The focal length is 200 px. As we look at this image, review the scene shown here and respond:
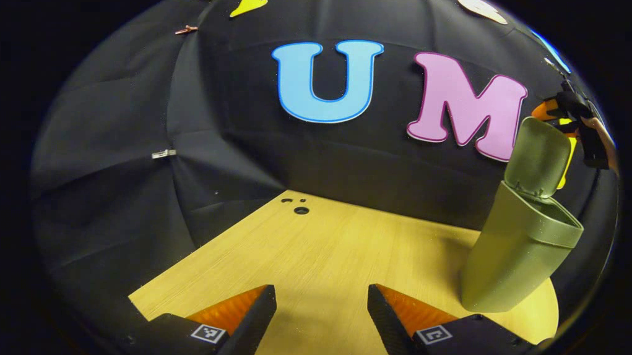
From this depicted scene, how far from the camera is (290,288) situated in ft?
1.154

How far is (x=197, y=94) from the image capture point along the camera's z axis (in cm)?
63.0

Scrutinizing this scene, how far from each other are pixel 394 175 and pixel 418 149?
0.123 meters

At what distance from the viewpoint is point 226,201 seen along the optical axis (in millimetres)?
817

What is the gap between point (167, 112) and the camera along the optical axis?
0.568 meters

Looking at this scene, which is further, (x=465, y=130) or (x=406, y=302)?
(x=465, y=130)

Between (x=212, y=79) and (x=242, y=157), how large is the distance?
0.405 metres

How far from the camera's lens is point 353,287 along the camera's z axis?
359 millimetres

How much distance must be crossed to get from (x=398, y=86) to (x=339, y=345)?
68.3cm

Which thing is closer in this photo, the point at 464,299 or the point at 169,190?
the point at 464,299

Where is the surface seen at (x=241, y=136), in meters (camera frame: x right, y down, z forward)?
(-0.290, -0.189, 0.725)

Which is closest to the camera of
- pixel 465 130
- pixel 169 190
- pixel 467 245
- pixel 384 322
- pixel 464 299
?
pixel 384 322

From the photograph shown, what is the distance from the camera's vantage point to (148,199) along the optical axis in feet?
1.832

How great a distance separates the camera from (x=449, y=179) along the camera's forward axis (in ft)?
1.694

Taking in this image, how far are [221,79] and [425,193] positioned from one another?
87.5cm

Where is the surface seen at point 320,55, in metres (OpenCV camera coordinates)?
(0.013, -0.418, 0.488)

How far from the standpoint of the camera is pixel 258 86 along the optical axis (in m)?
0.600

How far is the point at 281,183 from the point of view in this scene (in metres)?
0.784

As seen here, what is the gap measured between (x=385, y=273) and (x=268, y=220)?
40.2cm

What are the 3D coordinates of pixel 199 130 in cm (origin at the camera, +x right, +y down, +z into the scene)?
(-46.5, -22.9, 68.6)

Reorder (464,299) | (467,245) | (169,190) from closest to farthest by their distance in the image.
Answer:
1. (464,299)
2. (467,245)
3. (169,190)

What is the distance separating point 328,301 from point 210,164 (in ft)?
2.336

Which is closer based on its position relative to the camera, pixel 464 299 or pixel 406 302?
pixel 406 302
